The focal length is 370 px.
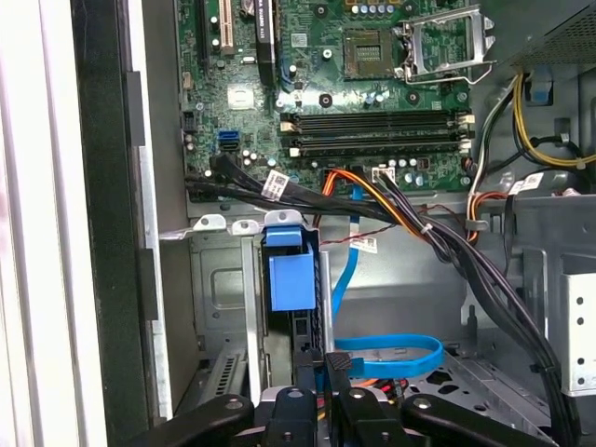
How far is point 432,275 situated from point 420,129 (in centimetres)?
13.2

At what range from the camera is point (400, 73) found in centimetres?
31.3

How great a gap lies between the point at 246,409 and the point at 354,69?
0.284m

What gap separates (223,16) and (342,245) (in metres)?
0.215

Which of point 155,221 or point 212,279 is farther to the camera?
point 212,279

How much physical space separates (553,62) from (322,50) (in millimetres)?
183

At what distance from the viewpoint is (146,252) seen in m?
0.161

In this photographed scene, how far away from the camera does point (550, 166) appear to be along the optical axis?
28.2 cm

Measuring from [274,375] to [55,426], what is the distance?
0.096m

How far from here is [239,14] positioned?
30.2 centimetres

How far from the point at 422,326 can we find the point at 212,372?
19.1 cm

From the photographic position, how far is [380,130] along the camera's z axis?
0.310 meters

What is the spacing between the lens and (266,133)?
309mm

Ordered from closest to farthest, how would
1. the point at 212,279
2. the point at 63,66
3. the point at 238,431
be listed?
1. the point at 238,431
2. the point at 63,66
3. the point at 212,279

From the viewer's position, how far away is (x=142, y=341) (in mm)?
159

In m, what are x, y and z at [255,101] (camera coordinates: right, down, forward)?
(-0.034, -0.106, 0.310)

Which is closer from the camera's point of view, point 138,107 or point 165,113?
point 138,107

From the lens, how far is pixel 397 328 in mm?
341

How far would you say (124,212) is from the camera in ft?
0.506

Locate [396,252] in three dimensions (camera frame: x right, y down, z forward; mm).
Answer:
(92, 23, 339)

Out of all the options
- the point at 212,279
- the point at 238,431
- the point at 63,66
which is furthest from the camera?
the point at 212,279

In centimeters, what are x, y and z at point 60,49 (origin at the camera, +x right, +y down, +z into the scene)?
(-9.6, -7.2, 14.8)
